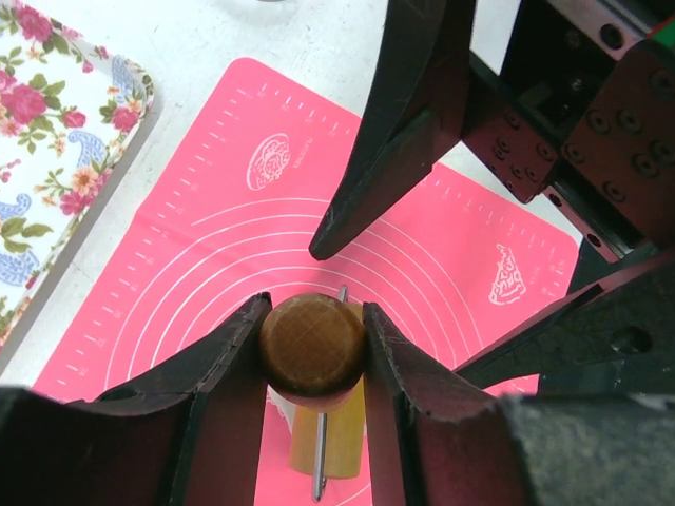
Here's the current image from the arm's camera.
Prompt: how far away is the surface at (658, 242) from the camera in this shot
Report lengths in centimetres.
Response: 12.4 cm.

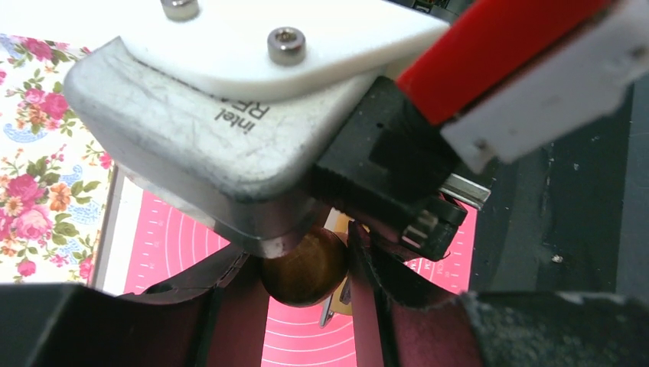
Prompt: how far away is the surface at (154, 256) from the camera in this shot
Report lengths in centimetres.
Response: 29.5 cm.

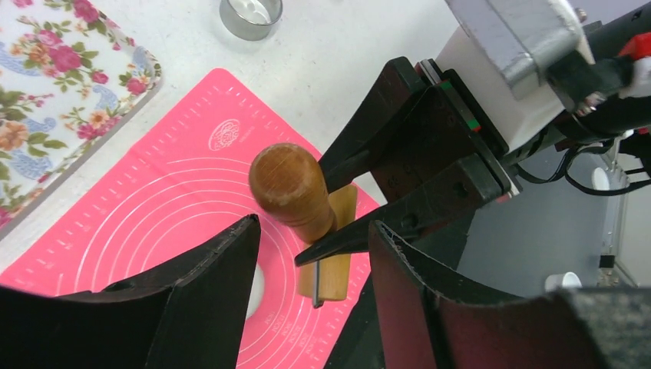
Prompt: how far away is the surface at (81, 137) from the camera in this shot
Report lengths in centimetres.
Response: 30.3 cm.

